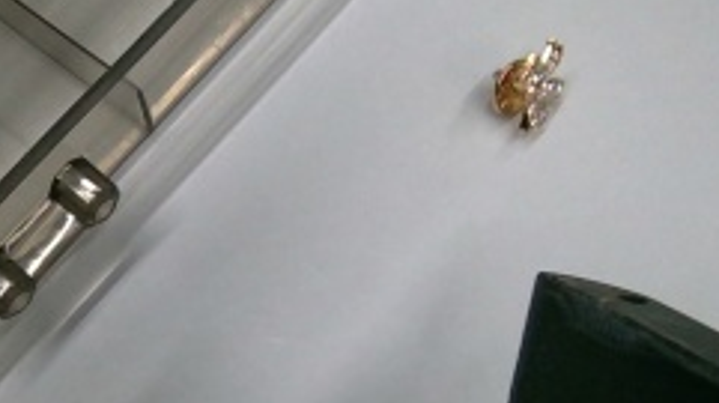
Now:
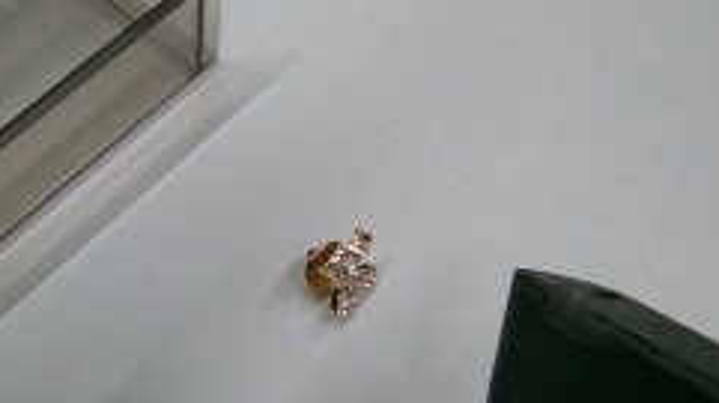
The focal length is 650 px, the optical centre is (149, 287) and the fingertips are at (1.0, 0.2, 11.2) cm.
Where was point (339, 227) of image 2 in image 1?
[525, 45]
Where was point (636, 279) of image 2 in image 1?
out of view
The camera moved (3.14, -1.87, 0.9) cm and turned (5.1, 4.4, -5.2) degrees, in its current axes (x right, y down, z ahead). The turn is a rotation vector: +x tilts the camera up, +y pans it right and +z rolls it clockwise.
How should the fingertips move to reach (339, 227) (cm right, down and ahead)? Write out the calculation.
Match in image 1: (525, 45)
Lens distortion: small
Corrected for the turn = (525, 45) rotated by (-5.1, -4.4, 5.2) degrees = (469, 147)
Parallax in x = 469 - 339 = 130 px
Pixels from centre = 469 - 149 = 320 px
Depth = (focal length · move right - pixels from centre · move ahead) / parallax = (650 · 3.14 - 320 · 0.9) / 130 = (2041 - 288) / 130 = 1753 / 130 = 13.5 cm
Right of the camera = (x - centre x) · depth / focal length = (339 - 149) · 13.5 / 650 = 3.9 cm
Down from the camera = (y - centre y) · depth / focal length = (227 - 287) · 13.5 / 650 = -1.2 cm
Offset = (right, down, depth) - fingertips = (3.9, -1.2, 13.5) - (1.0, 0.2, 11.2) = (2.9, -1.4, 2.3) cm
Between the fingers? no
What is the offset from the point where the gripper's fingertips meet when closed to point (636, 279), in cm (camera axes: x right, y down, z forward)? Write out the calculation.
Match in image 1: out of view, so can't triangulate
Estimated depth ≈ 13.0 cm
Right of the camera ≈ 9.9 cm
Down from the camera ≈ -0.2 cm
Offset = (right, down, depth) - fingertips = (9.9, -0.2, 13.0) - (1.0, 0.2, 11.2) = (8.9, -0.4, 1.8) cm
Between the fingers? no
